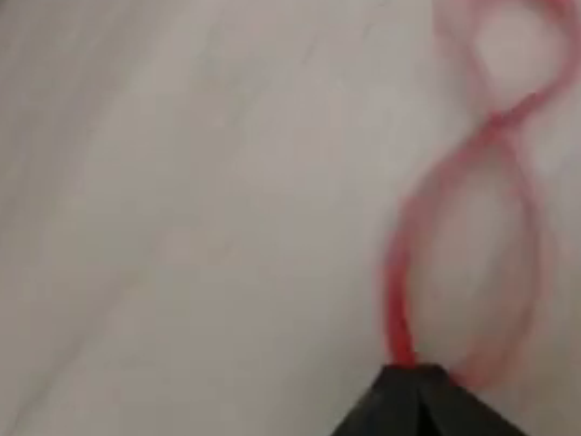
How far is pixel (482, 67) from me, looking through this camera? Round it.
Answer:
About 10 cm.
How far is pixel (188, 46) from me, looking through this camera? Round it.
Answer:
About 11 cm.
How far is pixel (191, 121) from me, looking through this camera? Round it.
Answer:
About 11 cm.
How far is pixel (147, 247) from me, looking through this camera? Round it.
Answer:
About 11 cm.
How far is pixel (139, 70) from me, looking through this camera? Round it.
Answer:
About 11 cm.
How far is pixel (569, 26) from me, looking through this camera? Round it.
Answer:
About 10 cm.
